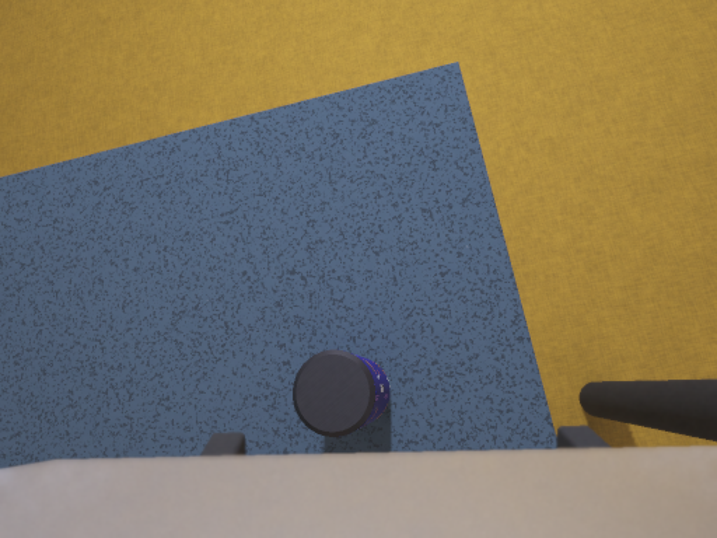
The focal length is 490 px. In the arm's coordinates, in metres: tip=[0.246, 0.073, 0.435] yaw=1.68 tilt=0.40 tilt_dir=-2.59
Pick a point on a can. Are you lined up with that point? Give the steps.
Can: pixel (339, 392)
Where the gripper would land: (431, 399)
Offset right in the picture ≈ -0.067 m
Offset up in the picture ≈ 0.009 m
Picture right, in the arm's axes = (cos(yaw), sin(yaw)) = (cos(1.68), sin(1.68)) = (-0.109, 0.994)
Picture up, in the arm's axes = (-sin(yaw), cos(yaw)) = (-0.994, -0.109)
Move = offset right · picture right + offset up · picture up = -0.067 · (-0.109, 0.994) + 0.009 · (-0.994, -0.109) = (-0.002, -0.068) m
New position = tip + move = (0.246, 0.073) + (-0.002, -0.068) = (0.244, 0.005) m
Distance to move = √((-0.002)² + (-0.068)²) = 0.068 m
Lined up (within 0.02 m)? 0.068 ≥ 0.02, so no
